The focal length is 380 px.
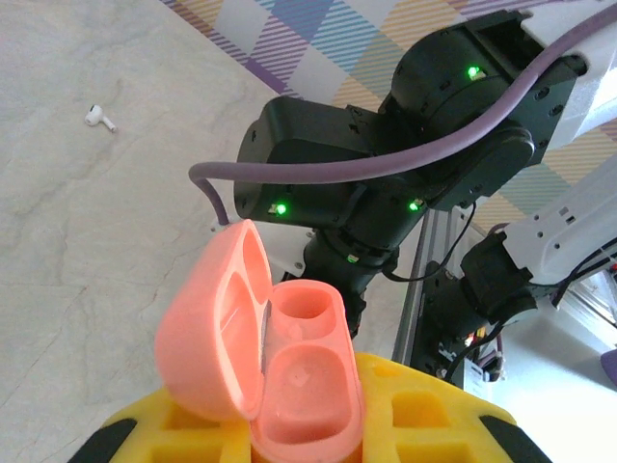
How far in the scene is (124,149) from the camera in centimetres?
40.5

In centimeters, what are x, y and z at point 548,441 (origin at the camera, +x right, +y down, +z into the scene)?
(30.7, 26.1, 47.0)

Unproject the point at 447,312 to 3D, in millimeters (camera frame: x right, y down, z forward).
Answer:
(178, 98, 465)

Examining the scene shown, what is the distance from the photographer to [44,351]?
258 millimetres

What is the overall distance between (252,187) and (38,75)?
358 mm

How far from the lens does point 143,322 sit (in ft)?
0.998

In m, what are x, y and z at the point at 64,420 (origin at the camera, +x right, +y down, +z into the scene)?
(-0.154, 0.120, 0.241)

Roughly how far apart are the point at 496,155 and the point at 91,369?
28.9 cm

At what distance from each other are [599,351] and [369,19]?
722 mm

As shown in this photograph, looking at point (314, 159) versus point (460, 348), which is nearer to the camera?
point (314, 159)

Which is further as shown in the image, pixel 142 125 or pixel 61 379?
pixel 142 125

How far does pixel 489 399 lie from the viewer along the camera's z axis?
18.16 inches

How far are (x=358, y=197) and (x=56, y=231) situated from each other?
0.256 meters

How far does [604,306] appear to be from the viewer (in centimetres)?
84.2

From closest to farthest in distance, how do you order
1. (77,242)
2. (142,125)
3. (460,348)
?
1. (77,242)
2. (142,125)
3. (460,348)

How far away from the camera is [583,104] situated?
0.184 meters

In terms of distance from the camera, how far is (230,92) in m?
0.585

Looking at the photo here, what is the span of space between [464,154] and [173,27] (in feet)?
1.971

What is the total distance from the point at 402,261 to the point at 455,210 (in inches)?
10.40

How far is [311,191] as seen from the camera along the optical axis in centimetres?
20.4

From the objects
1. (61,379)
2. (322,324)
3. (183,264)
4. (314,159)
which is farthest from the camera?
(183,264)

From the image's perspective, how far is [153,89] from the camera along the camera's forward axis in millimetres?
492

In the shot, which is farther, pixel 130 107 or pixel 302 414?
pixel 130 107
